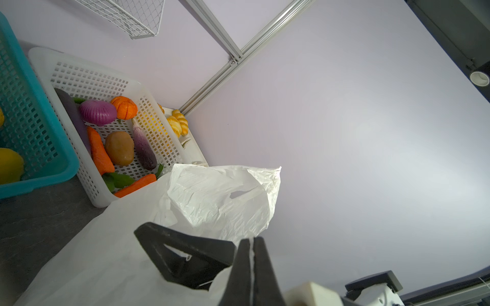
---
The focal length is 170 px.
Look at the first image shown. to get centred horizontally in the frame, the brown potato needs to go right.
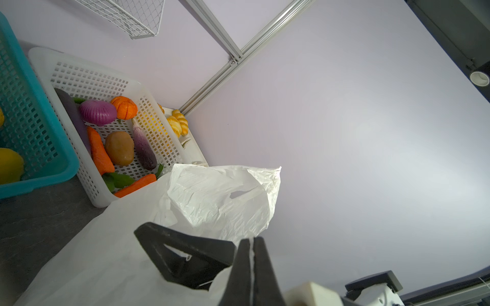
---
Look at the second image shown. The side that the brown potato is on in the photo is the left.
